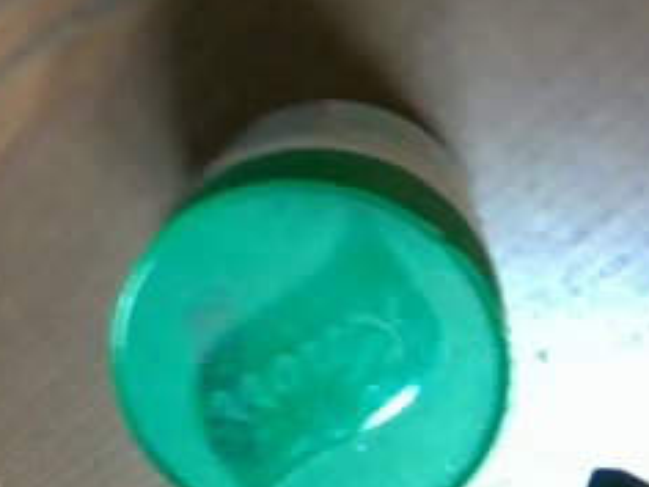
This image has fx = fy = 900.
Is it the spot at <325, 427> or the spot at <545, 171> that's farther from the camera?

The spot at <545, 171>.

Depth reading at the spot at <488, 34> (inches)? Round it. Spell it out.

Eight inches.

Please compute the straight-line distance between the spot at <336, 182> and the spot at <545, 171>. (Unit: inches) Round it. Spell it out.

Four inches.

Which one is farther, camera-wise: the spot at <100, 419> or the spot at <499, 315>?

The spot at <100, 419>.

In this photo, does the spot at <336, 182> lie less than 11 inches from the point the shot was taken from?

Yep.

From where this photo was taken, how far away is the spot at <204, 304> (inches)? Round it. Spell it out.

Six inches.

